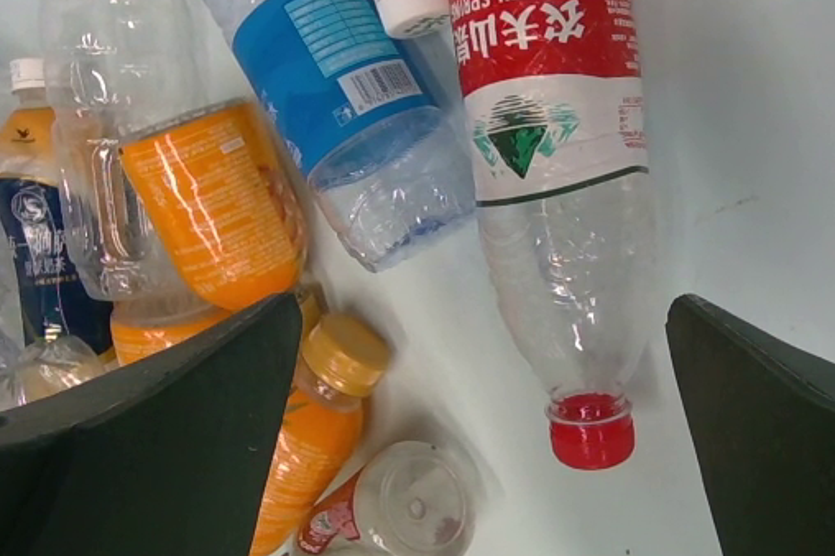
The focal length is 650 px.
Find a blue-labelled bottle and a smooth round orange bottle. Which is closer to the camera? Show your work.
Blue-labelled bottle: at (365, 130), depth: about 23.5 cm
Smooth round orange bottle: at (342, 364), depth: about 28.7 cm
Depths: 23.5 < 28.7
Closer: blue-labelled bottle
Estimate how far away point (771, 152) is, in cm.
22.8
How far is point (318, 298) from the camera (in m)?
0.334
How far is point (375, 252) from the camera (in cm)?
23.8
